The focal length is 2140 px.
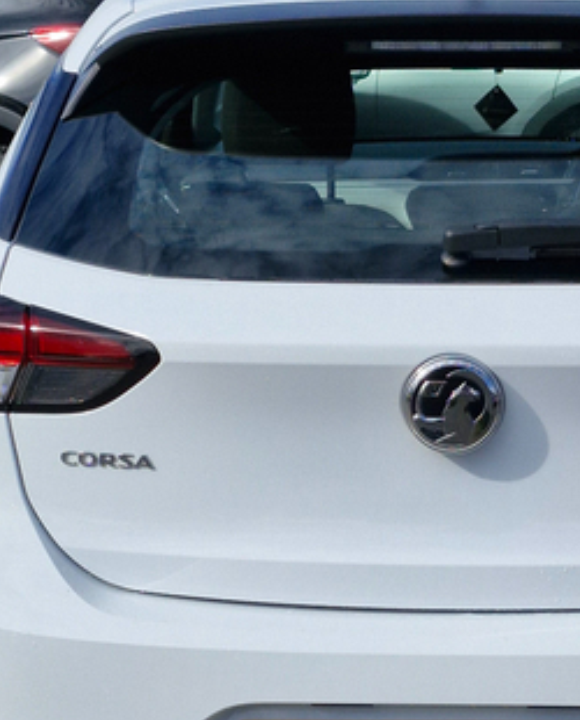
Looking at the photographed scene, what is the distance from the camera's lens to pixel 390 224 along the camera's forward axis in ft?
9.66

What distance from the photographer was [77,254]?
2993 mm

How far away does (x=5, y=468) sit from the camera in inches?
116

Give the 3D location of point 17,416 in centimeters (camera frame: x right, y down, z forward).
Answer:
(-37, 8, 294)

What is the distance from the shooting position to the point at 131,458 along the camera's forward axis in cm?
289

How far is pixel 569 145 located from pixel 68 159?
2.37ft

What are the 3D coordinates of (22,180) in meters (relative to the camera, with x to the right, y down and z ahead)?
(-0.38, -0.26, 3.14)

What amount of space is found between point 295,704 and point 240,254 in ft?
2.01

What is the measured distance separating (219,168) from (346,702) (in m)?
0.79

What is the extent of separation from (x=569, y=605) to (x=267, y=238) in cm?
65

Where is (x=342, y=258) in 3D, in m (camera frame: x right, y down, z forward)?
(0.07, -0.14, 2.90)

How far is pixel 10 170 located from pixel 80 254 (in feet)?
0.88

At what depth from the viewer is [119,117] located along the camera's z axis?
124 inches

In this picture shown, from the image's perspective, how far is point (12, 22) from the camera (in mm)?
10582

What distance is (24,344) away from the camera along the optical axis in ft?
9.64

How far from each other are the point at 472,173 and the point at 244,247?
0.36 metres

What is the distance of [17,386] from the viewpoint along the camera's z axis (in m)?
2.94

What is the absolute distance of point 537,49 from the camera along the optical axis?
3.10 metres
